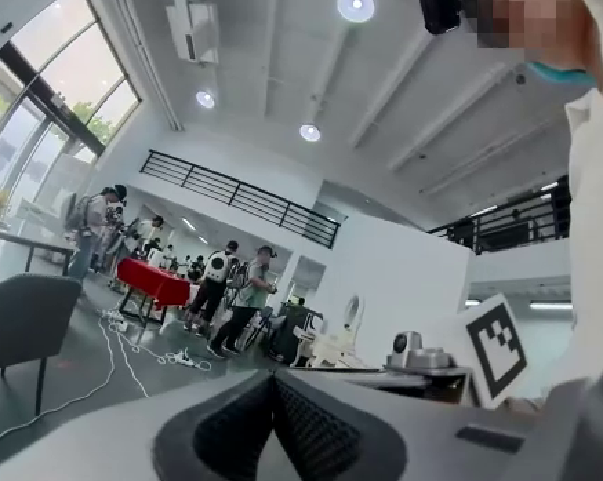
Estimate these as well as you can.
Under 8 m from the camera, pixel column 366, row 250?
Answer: Yes
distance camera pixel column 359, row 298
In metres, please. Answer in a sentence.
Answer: Pixel column 359, row 298 lies at roughly 3.30 m from the camera.
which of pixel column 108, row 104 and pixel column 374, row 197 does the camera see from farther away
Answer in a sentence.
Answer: Between pixel column 108, row 104 and pixel column 374, row 197, the object deeper in the scene is pixel column 374, row 197.
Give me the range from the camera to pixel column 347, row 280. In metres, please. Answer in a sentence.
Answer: The distance from the camera to pixel column 347, row 280 comes out to 4.05 m.
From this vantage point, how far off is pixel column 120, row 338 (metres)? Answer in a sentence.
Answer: Looking through the camera, pixel column 120, row 338 is about 1.49 m away.
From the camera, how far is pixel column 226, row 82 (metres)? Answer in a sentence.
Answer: Measured from the camera, pixel column 226, row 82 is 5.06 m away.
